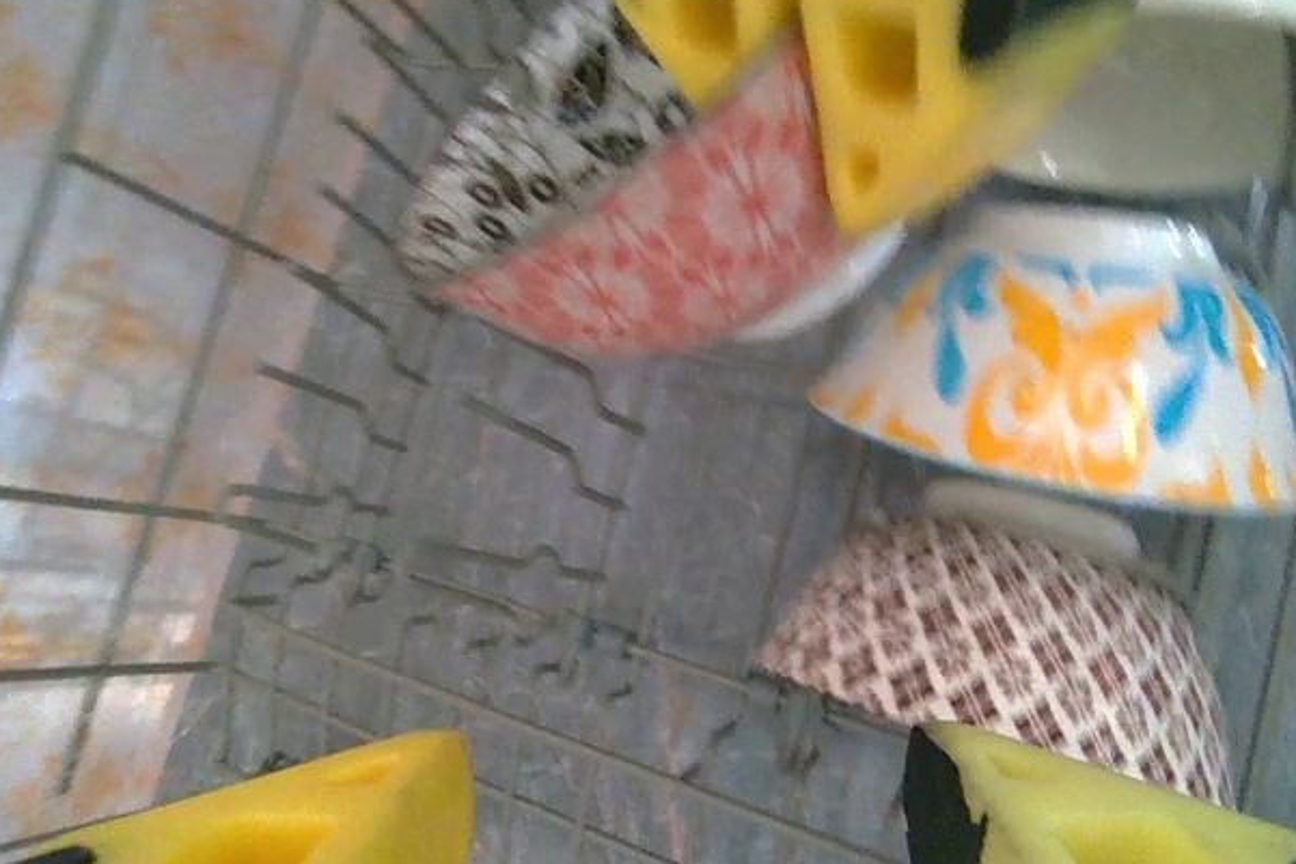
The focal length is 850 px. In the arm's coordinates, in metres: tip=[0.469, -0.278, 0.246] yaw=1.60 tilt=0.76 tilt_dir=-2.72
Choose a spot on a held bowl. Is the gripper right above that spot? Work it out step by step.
Held bowl: at (619, 216)
Where the gripper would land: (843, 712)
Error right in the picture ≈ -0.006 m
Error up in the picture ≈ 0.067 m
Picture right, in the arm's axes = (cos(yaw), sin(yaw)) = (cos(1.60), sin(1.60)) = (-0.029, 1.000)
Picture up, in the arm's axes = (-sin(yaw), cos(yaw)) = (-1.000, -0.029)
Move = error right × picture right + error up × picture up = -0.006 × (-0.029, 1.000) + 0.067 × (-1.000, -0.029) = (-0.067, -0.008) m
New position = tip + move = (0.469, -0.278) + (-0.067, -0.008) = (0.402, -0.286) m
Distance to move = √((-0.067)² + (-0.008)²) = 0.067 m
Lined up (within 0.02 m)? 0.067 ≥ 0.02, so no
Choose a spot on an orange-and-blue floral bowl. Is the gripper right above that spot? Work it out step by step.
Orange-and-blue floral bowl: at (1072, 367)
Where the gripper would land: (843, 712)
Error right in the picture ≈ 0.052 m
Error up in the picture ≈ 0.069 m
Picture right, in the arm's axes = (cos(yaw), sin(yaw)) = (cos(1.60), sin(1.60)) = (-0.029, 1.000)
Picture up, in the arm's axes = (-sin(yaw), cos(yaw)) = (-1.000, -0.029)
Move = error right × picture right + error up × picture up = 0.052 × (-0.029, 1.000) + 0.069 × (-1.000, -0.029) = (-0.071, 0.050) m
New position = tip + move = (0.469, -0.278) + (-0.071, 0.050) = (0.398, -0.228) m
Distance to move = √((-0.071)² + 0.050²) = 0.087 m
Lined up (within 0.02 m)? 0.087 ≥ 0.02, so no
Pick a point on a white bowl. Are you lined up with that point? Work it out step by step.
White bowl: at (1234, 65)
Where the gripper would land: (843, 712)
Error right in the picture ≈ 0.105 m
Error up in the picture ≈ 0.161 m
Picture right, in the arm's axes = (cos(yaw), sin(yaw)) = (cos(1.60), sin(1.60)) = (-0.029, 1.000)
Picture up, in the arm's axes = (-sin(yaw), cos(yaw)) = (-1.000, -0.029)
Move = error right × picture right + error up × picture up = 0.105 × (-0.029, 1.000) + 0.161 × (-1.000, -0.029) = (-0.164, 0.100) m
New position = tip + move = (0.469, -0.278) + (-0.164, 0.100) = (0.305, -0.178) m
Distance to move = √((-0.164)² + 0.100²) = 0.192 m
Lined up (within 0.02 m)? 0.192 ≥ 0.02, so no
